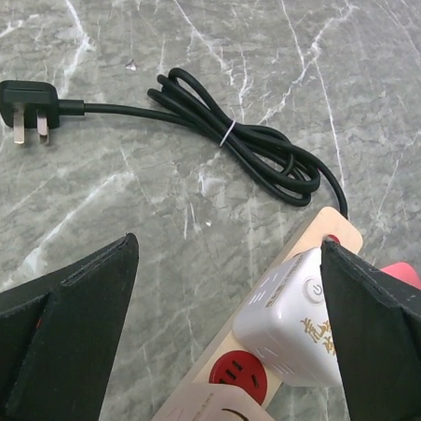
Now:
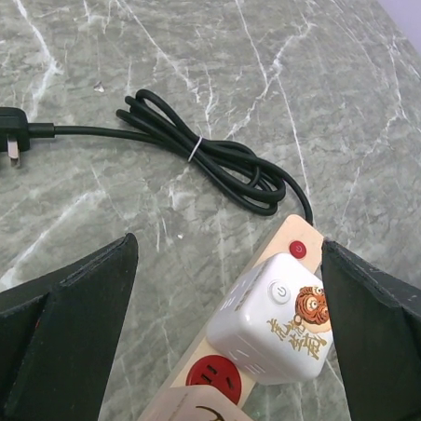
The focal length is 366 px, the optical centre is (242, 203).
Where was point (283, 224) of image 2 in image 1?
[317, 216]
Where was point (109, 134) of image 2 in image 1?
[139, 114]
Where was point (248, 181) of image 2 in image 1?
[281, 169]
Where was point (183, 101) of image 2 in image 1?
[217, 82]
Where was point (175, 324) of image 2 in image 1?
[200, 315]
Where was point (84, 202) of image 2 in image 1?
[111, 184]
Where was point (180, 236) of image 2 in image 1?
[208, 223]
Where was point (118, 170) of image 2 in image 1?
[148, 152]
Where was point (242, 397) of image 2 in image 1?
[267, 396]
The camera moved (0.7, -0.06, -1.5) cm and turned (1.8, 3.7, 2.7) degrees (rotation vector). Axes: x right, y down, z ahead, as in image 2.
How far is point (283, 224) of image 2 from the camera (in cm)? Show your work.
Match in image 1: (317, 216)
Lens distortion: small
Corrected for the turn = (317, 216) rotated by (-1.8, -3.7, -2.7) degrees = (294, 224)
Parallax in x = 294 - 283 = 11 px
Pixels from centre = 294 - 242 = 52 px
Depth = (focal length * move right - pixels from centre * move ahead) / parallax = (366 * 0.7 - 52 * (-1.5)) / 11 = (256.2 - (-78)) / 11 = 334.2 / 11 = 30.4 cm
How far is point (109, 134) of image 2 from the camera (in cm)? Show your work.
Match in image 1: (139, 114)
Lens distortion: small
Corrected for the turn = (139, 114) rotated by (-1.8, -3.7, -2.7) degrees = (110, 130)
Parallax in y = 130 - 134 = -4 px, too small to triangulate
Depth by eye ~ 29.4 cm
